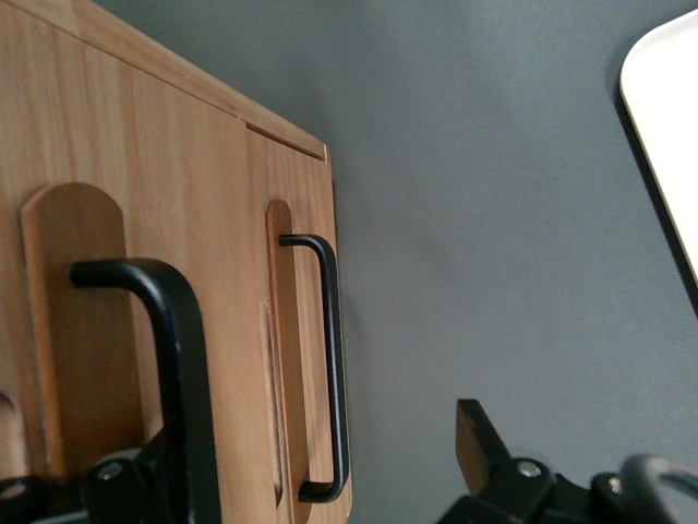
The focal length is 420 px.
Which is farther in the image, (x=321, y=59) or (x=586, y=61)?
(x=321, y=59)

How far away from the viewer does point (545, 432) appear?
356 millimetres

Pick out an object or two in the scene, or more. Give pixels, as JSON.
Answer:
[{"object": "black wire handle", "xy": [164, 360]}]

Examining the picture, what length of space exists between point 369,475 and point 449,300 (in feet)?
0.615

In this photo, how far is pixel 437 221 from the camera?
0.362 metres

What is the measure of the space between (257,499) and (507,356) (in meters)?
0.238

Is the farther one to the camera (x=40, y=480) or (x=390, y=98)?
(x=390, y=98)

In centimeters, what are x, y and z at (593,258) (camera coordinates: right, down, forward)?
(19.2, -0.3, 33.4)

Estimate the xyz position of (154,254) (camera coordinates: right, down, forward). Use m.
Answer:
(-0.074, -0.003, 0.155)

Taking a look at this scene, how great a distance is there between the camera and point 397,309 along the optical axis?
0.379 meters

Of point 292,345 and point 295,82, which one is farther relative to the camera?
point 295,82

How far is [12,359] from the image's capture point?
106 millimetres

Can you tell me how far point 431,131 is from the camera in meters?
0.357

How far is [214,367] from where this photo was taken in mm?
184

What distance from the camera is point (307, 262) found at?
292 mm

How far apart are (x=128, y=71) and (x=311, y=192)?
180 mm

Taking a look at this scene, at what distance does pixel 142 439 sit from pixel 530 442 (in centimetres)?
32.8

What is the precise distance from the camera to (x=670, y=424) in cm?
33.1
